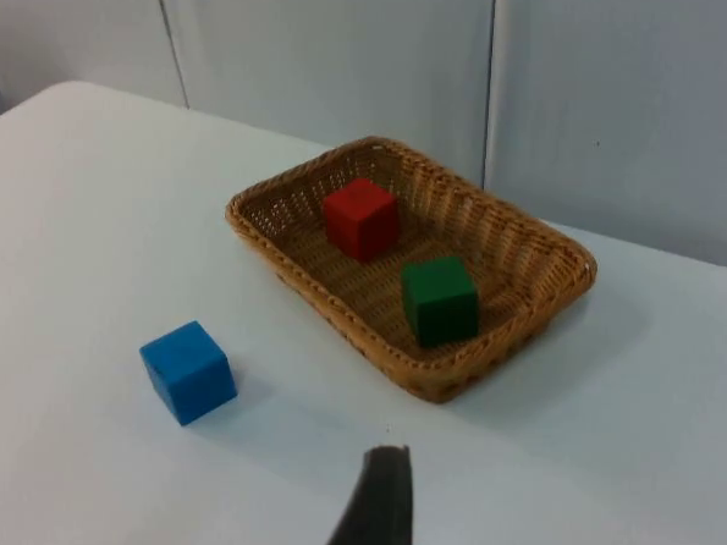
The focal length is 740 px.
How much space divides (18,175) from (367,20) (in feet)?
1.410

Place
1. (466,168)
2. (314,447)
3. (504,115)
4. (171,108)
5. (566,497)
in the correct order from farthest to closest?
1. (171,108)
2. (466,168)
3. (504,115)
4. (314,447)
5. (566,497)

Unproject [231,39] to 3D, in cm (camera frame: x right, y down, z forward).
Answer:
(-14.5, -25.6, 83.4)

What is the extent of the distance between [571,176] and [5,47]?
0.806m

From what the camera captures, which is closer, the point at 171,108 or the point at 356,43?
the point at 356,43

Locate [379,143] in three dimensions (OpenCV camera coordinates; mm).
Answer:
(16, -127, 741)

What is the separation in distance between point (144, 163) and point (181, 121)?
93 millimetres

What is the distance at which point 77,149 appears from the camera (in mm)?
886

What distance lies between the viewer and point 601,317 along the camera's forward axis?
630mm

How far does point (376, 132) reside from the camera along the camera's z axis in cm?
81.0

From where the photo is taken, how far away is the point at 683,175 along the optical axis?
2.177ft

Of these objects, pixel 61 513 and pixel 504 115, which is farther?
pixel 504 115

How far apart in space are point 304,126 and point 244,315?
292 millimetres

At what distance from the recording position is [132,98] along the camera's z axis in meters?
0.975

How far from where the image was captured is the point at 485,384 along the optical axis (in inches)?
22.87

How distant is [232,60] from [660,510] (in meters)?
0.638

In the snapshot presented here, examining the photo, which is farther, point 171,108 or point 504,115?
point 171,108

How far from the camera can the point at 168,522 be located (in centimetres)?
50.7

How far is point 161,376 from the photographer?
543mm

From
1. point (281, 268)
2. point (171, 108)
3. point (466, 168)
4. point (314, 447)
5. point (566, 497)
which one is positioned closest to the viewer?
point (566, 497)

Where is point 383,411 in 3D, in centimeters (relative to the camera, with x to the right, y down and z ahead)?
(1.5, 10.6, 56.7)

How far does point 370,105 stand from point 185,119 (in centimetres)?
26.3

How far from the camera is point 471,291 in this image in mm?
570
